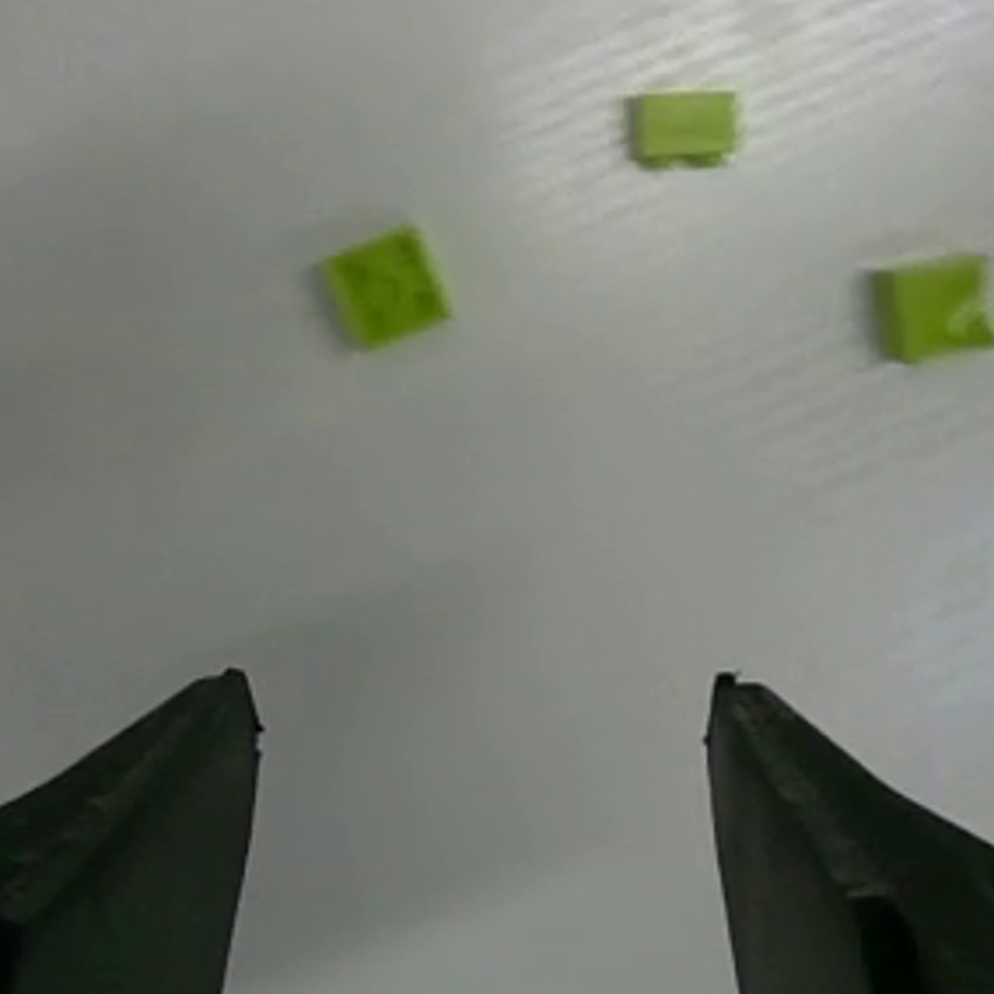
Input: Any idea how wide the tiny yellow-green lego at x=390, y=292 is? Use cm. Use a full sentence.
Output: The span of the tiny yellow-green lego at x=390, y=292 from edge to edge is 1.6 centimetres.
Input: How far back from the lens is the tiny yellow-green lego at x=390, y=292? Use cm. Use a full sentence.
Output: From where the picture was taken, the tiny yellow-green lego at x=390, y=292 is about 21.9 centimetres away.
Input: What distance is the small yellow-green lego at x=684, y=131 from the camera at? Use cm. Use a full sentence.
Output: Seen from the camera, the small yellow-green lego at x=684, y=131 lies at a depth of 21.8 centimetres.
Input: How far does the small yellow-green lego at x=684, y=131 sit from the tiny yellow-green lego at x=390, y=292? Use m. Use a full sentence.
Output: A straight line from the tiny yellow-green lego at x=390, y=292 to the small yellow-green lego at x=684, y=131 would be 0.053 metres long.
